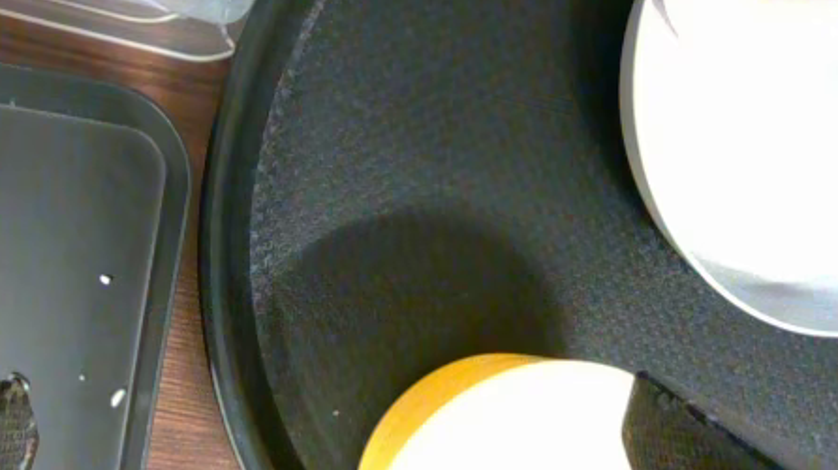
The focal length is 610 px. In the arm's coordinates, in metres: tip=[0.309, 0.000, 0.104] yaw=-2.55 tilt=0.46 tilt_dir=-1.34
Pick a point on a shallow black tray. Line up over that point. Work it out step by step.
Shallow black tray: pixel (62, 217)
Where the gripper would land: (275, 283)
Offset right in the picture ≈ -0.067 m
Offset up in the picture ≈ 0.022 m
Picture right, in the arm's axes = (cos(yaw), sin(yaw)) = (cos(-2.55), sin(-2.55)) = (-0.830, -0.558)
Picture up, in the arm's axes = (-sin(yaw), cos(yaw)) = (0.558, -0.830)
Move = offset right · picture right + offset up · picture up = -0.067 · (-0.830, -0.558) + 0.022 · (0.558, -0.830) = (0.068, 0.019) m
Goal = tip + move = (0.309, 0.000) + (0.068, 0.019) = (0.377, 0.019) m
Distance to move = √(0.068² + 0.019²) = 0.071 m
Lined up before the move (within 0.02 m)? 0.071 ≥ 0.02, so no
